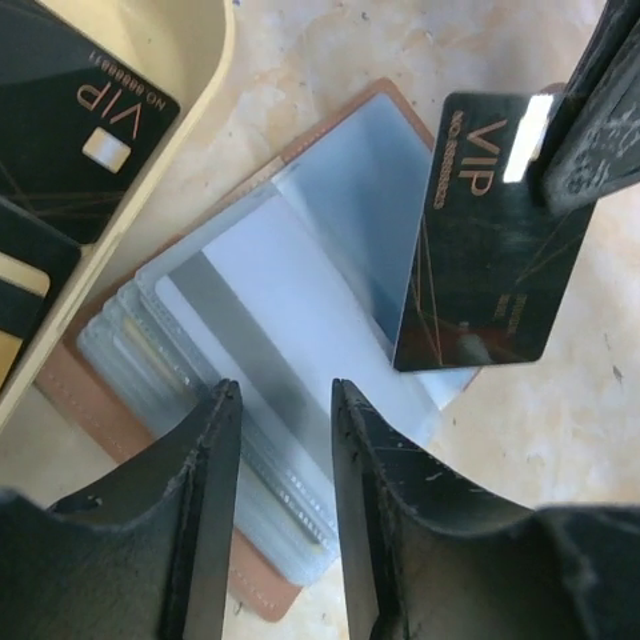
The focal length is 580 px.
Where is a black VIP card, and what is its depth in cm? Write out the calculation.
Pixel: (496, 252)
Opposite edges: (476, 366), (530, 97)
Span in the image = √((530 - 476)² + (366 - 97)²) = 274 px
Actual span ≈ 7.9 cm
Distance from the camera = focal length × actual span / span in the image = 580 × 7.9 / 274 = 16.7 cm
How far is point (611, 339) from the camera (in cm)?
25.0
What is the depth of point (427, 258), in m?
0.159
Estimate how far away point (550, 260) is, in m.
0.165
